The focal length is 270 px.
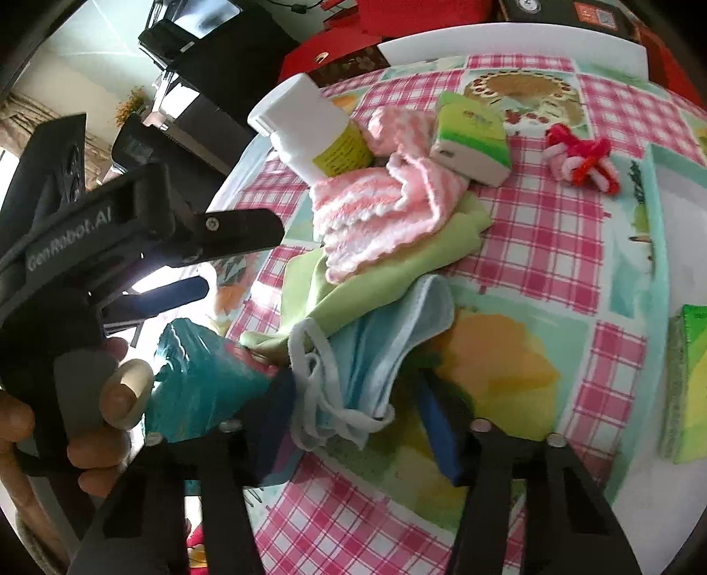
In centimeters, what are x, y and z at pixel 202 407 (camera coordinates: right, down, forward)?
(-5.7, 3.9, 8.6)

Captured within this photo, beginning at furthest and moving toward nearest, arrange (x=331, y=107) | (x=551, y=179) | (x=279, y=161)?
(x=279, y=161) → (x=331, y=107) → (x=551, y=179)

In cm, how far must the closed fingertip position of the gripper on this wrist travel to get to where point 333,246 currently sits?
7.5

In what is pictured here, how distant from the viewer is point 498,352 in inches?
4.31

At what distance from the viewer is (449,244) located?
121 mm

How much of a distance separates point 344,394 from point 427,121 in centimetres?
16.5

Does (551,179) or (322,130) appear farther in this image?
(322,130)

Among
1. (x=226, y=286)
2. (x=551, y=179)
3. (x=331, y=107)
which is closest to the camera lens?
(x=551, y=179)

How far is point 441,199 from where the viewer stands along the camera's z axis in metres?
0.120

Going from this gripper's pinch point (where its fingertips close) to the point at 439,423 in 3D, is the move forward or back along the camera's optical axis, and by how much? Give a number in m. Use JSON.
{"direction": "back", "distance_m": 0.044}

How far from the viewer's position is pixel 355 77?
0.300 metres

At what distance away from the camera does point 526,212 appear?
122 mm

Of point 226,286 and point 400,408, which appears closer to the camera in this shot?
point 400,408

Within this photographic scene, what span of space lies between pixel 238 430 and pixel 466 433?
7.3cm

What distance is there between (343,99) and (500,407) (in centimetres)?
37.5

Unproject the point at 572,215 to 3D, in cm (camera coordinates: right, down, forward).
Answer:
(11.9, -4.8, 10.5)

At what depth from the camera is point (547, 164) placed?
0.397ft

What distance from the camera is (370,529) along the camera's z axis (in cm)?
10.7

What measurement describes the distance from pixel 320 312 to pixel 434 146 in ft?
0.356

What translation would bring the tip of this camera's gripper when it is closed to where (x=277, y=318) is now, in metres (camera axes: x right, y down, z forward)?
(-0.058, -0.026, 0.073)

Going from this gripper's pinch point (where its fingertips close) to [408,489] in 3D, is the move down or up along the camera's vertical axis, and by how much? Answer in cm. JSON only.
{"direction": "down", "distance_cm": 5.4}

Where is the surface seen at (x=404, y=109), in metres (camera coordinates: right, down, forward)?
(0.034, -0.124, 0.138)

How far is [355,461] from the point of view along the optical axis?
129 millimetres

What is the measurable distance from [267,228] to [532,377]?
131mm

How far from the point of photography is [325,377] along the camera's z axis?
110 mm

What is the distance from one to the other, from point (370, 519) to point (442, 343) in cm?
10.3

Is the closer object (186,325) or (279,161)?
(186,325)
